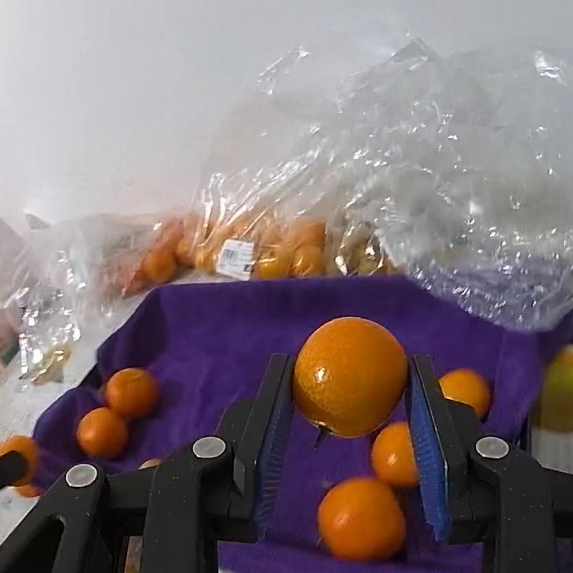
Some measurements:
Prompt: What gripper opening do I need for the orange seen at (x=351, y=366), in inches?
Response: Roughly 1.1 inches.

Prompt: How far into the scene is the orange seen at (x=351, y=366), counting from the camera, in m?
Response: Roughly 0.105 meters from the viewpoint.

